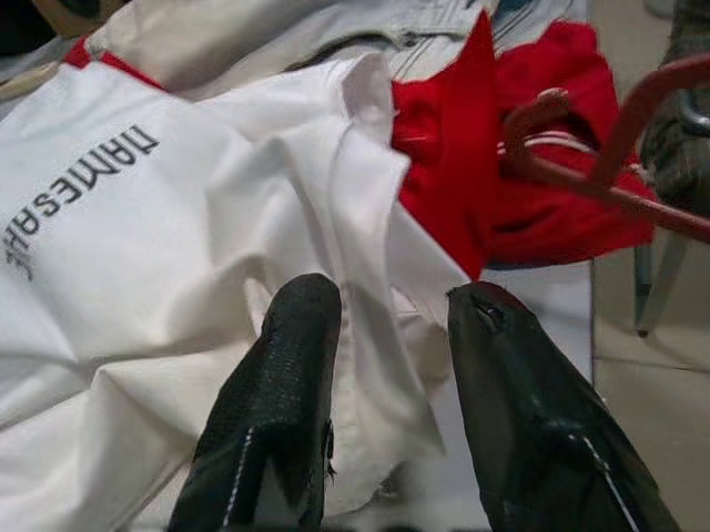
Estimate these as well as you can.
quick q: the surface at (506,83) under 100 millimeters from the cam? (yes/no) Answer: no
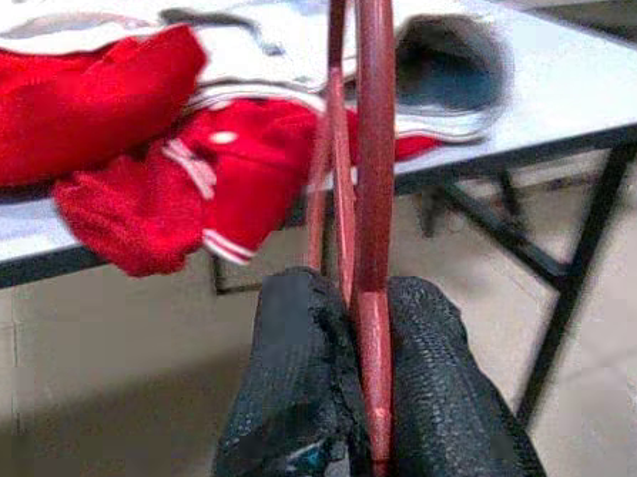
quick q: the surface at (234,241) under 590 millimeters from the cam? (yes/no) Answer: yes
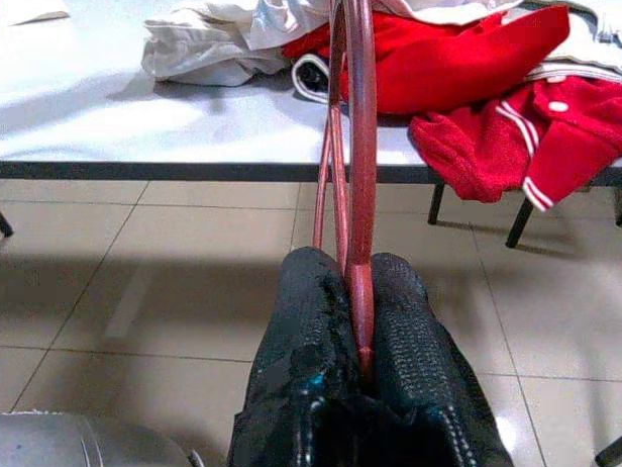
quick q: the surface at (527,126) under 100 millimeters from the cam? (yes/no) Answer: no
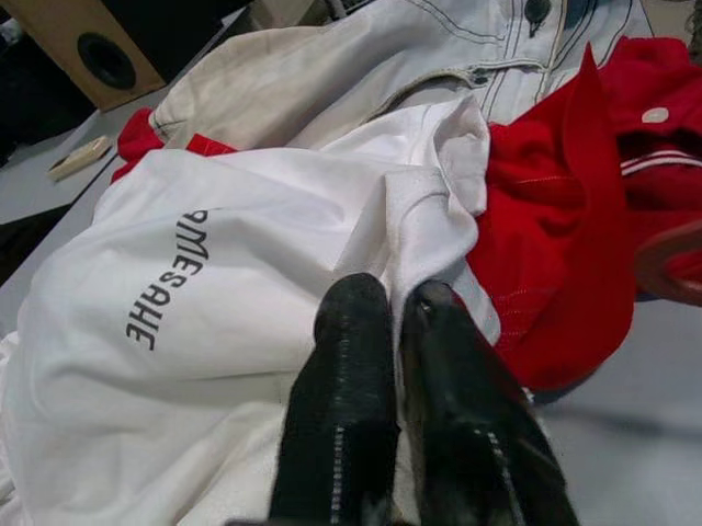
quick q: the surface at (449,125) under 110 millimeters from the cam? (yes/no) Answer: no
